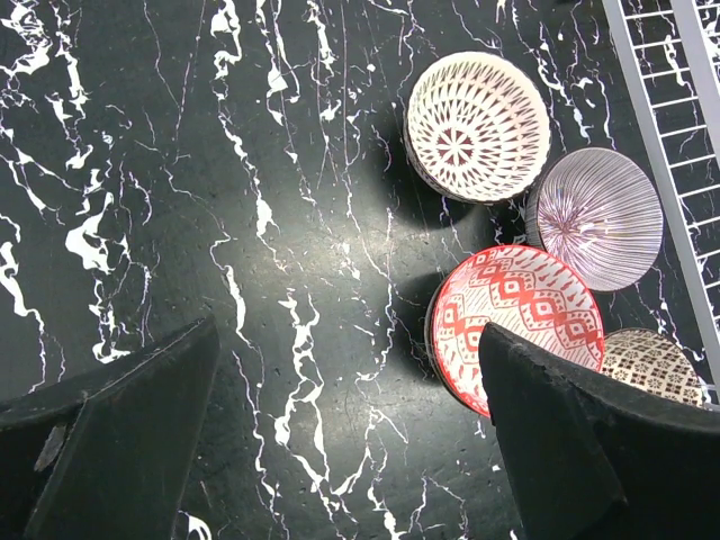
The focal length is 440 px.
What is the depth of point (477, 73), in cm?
33.2
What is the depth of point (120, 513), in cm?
7.5
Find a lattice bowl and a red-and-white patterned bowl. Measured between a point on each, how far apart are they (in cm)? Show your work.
Lattice bowl: pixel (476, 128), depth ≈ 35.9 cm
Red-and-white patterned bowl: pixel (519, 287), depth ≈ 32.8 cm
Gap across the image ≈ 13.1 cm
Depth gap = 35.9 − 32.8 = 3.1 cm
Distance = √(gap across the image² + depth gap²) = √(13.1² + 3.1²) = 13.5 cm
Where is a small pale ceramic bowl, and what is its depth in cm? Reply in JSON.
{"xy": [593, 213], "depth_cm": 37.3}
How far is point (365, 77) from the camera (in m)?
0.362
